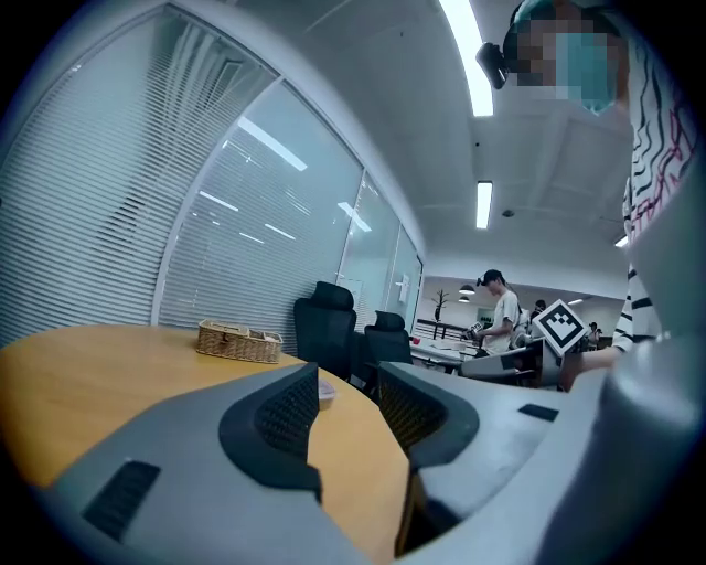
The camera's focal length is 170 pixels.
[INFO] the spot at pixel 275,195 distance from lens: 88.5 cm
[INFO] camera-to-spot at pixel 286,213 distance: 96.5 cm
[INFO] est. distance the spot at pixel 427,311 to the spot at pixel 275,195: 422.3 cm
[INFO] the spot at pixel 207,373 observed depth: 36.6 cm
